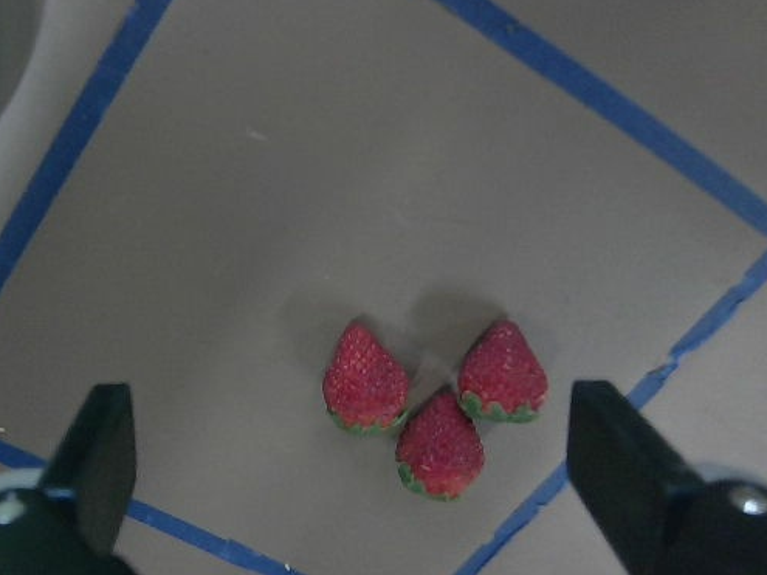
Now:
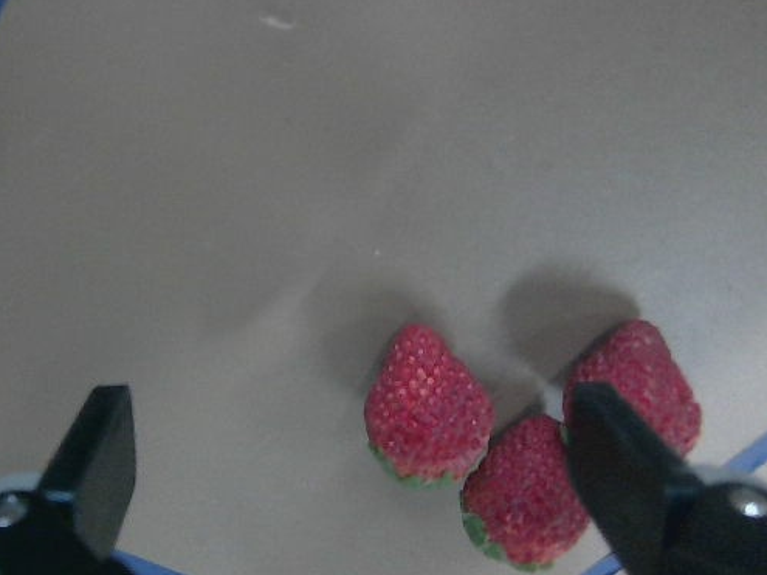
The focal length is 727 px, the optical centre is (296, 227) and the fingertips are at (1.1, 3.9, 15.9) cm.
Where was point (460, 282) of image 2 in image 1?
[383, 296]
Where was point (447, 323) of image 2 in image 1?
[376, 325]
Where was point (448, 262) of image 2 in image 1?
[374, 283]
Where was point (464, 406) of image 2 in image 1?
[386, 375]
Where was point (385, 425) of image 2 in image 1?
[334, 390]
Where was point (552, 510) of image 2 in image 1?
[453, 452]
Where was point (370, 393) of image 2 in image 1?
[326, 371]
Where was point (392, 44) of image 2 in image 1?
[328, 146]
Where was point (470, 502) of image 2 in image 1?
[400, 453]
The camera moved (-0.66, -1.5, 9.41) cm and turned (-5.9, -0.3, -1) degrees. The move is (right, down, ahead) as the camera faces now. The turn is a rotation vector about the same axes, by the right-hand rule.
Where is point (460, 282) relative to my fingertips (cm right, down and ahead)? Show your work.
Same point in image 1: (383, 296)
Lens distortion: small
With the camera's turn undone = (383, 296) rotated by (5.9, 0.3, 1) degrees = (386, 222)
Disparity in x = 386 - 460 = -74 px
Pixels from centre = 386 - 296 = 90 px
Depth = (focal length * move right - pixels from centre * move ahead) / disparity = (727 * (-0.66) - 90 * 9.41) / (-74) = (-479.82 - 846.9) / (-74) = -1326.72 / (-74) = 17.9 cm
Right of the camera = (x - centre x) * depth / focal length = (460 - 296) * 17.9 / 727 = 4.0 cm
Down from the camera = (y - centre y) * depth / focal length = (282 - 227) * 17.9 / 727 = 1.4 cm
From the fingertips = (right, down, depth) - fingertips = (4.0, 1.4, 17.9) - (1.1, 3.9, 15.9) = (2.9, -2.5, 2.0) cm
Between the fingers? no
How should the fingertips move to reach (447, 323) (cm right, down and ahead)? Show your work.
Same point in image 1: (376, 325)
Lens distortion: small
With the camera's turn undone = (376, 325) rotated by (5.9, 0.3, 1) degrees = (378, 251)
Disparity in y = 251 - 323 = -72 px
Pixels from centre = 251 - 227 = 24 px
Depth = (focal length * move down - pixels from centre * move ahead) / disparity = (727 * (-1.5) - 24 * 9.41) / (-72) = (-1090.5 - 225.84) / (-72) = -1316.34 / (-72) = 18.3 cm
Right of the camera = (x - centre x) * depth / focal length = (447 - 296) * 18.3 / 727 = 3.8 cm
Down from the camera = (y - centre y) * depth / focal length = (323 - 227) * 18.3 / 727 = 2.4 cm
From the fingertips = (right, down, depth) - fingertips = (3.8, 2.4, 18.3) - (1.1, 3.9, 15.9) = (2.7, -1.5, 2.4) cm
Between the fingers? no
